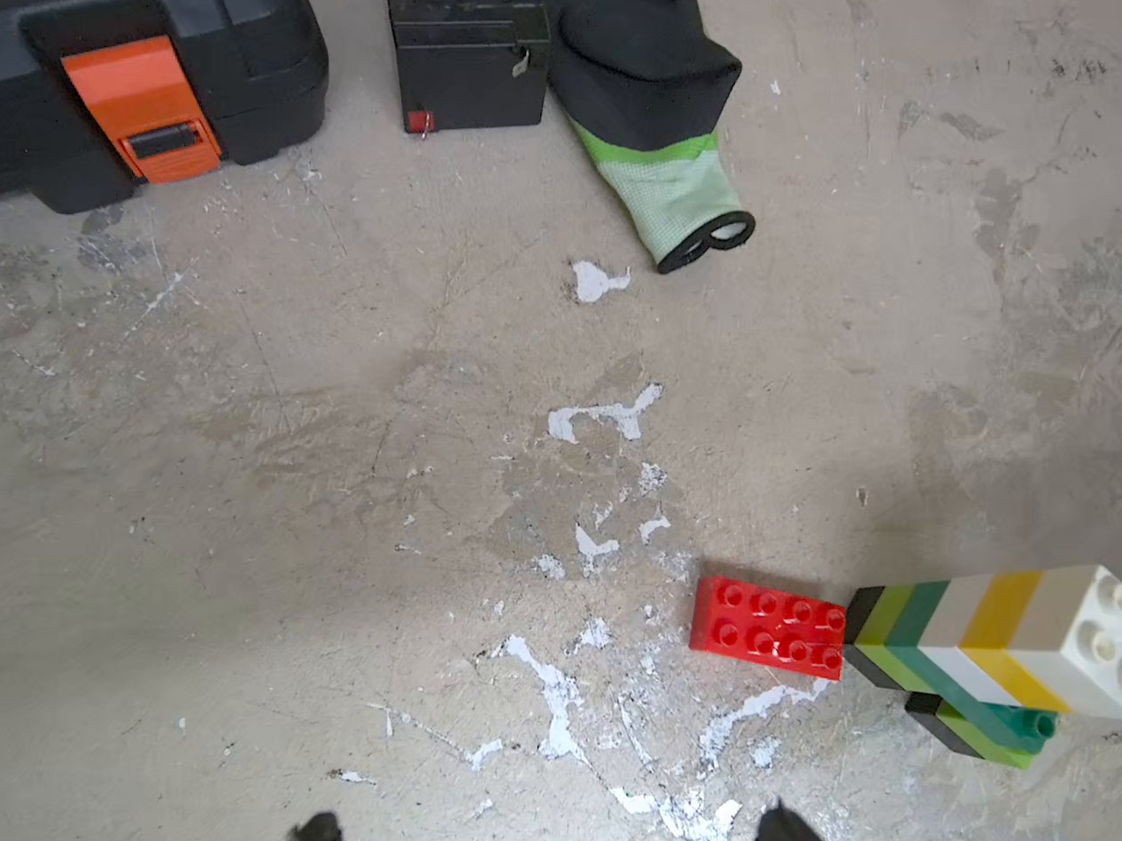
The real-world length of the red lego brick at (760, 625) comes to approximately 3 inches.
